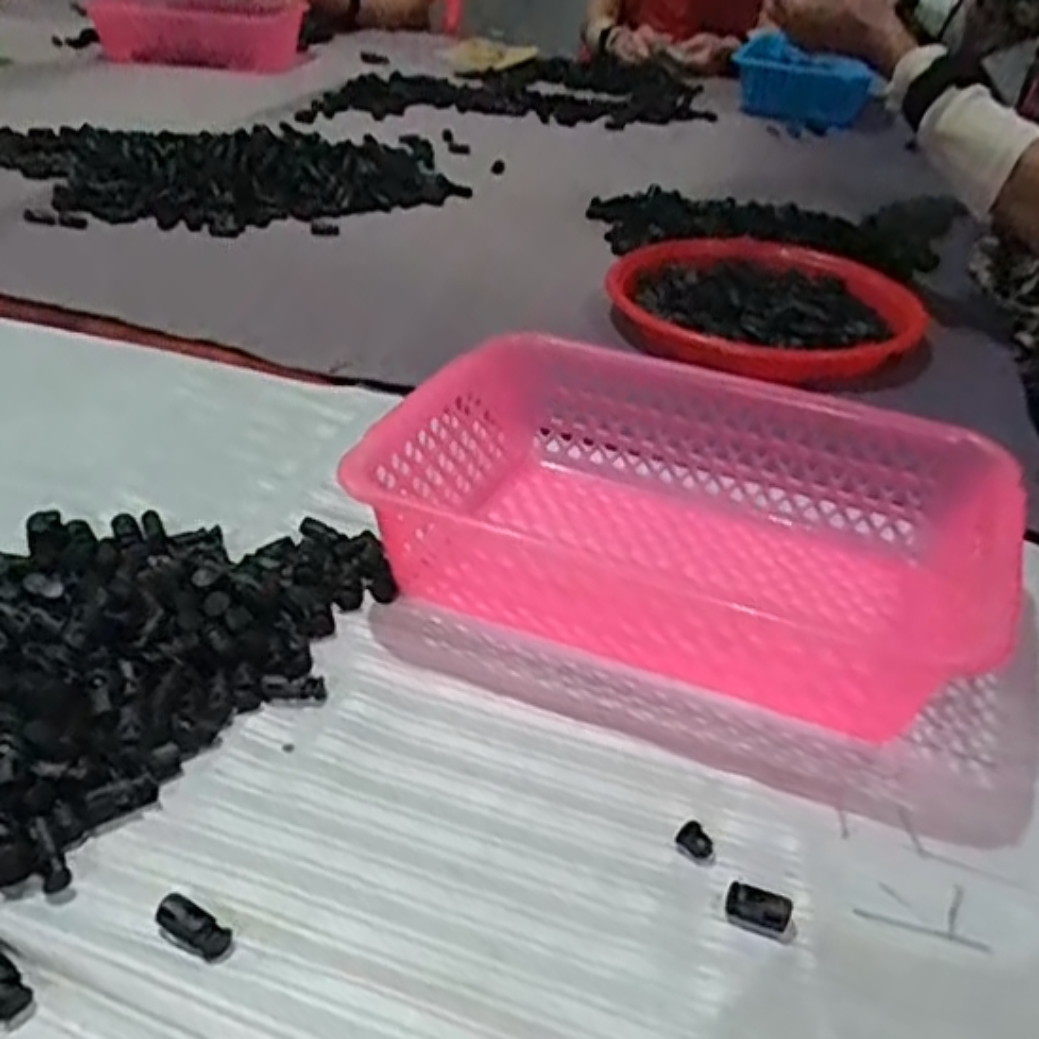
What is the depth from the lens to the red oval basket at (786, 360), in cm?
71.8
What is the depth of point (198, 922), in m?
0.36
